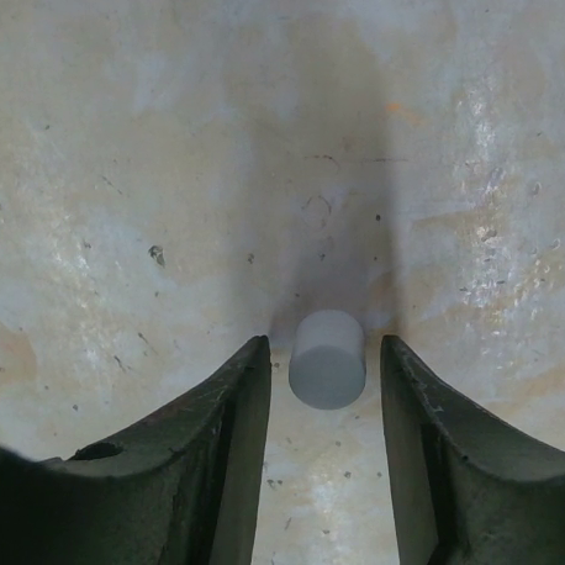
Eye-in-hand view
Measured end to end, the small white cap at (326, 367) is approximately one inch.
